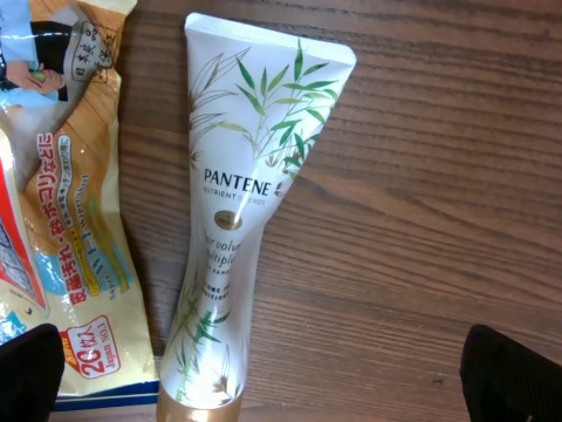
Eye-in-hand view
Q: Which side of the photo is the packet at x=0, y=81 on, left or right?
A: Left
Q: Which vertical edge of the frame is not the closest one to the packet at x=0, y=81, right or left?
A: Right
